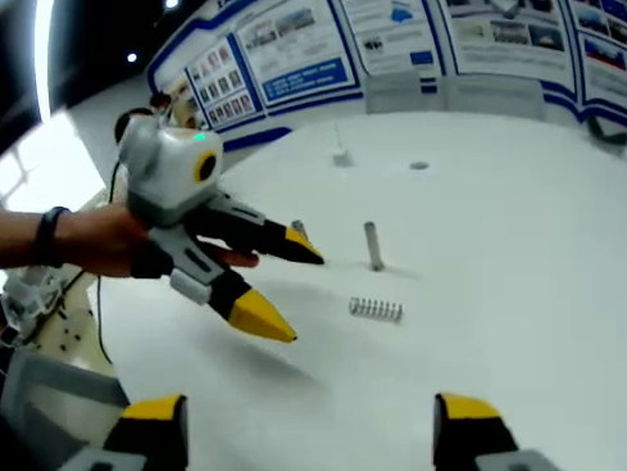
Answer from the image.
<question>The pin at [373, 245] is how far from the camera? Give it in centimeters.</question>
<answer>The camera is 27.9 cm from the pin at [373, 245].</answer>
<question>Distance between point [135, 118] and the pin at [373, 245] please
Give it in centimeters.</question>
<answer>approx 24.9 cm</answer>
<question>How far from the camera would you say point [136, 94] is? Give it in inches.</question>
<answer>It's 134.3 in away.</answer>
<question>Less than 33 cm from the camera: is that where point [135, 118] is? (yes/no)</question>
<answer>Yes</answer>
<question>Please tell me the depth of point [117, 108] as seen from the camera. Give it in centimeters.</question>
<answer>Approximately 319.3 cm.</answer>
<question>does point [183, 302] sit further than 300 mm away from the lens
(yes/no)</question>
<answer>Yes</answer>
